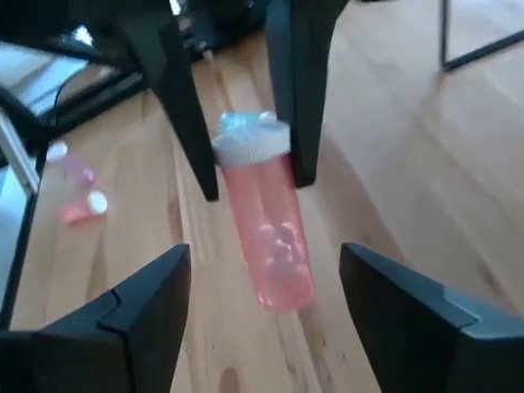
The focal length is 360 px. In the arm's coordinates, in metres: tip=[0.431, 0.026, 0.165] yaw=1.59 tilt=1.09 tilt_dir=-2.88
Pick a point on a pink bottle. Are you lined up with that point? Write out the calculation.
Pink bottle: pixel (265, 223)
Spot straight below the gripper: (282, 271)
Offset right in the picture: about -0.001 m
Offset up in the picture: about 0.012 m
Picture right, in the arm's axes = (cos(yaw), sin(yaw)) = (cos(1.59), sin(1.59)) = (-0.019, 1.000)
Picture up, in the arm's axes = (-sin(yaw), cos(yaw)) = (-1.000, -0.019)
Move = offset right * picture right + offset up * picture up = -0.001 * (-0.019, 1.000) + 0.012 * (-1.000, -0.019) = (-0.012, -0.001) m
Goal = tip + move = (0.431, 0.026) + (-0.012, -0.001) = (0.419, 0.025) m
Distance to move = sqrt((-0.012)^2 + (-0.001)^2) = 0.012 m
Lined up (within 0.02 m)? 0.012 < 0.02, so yes
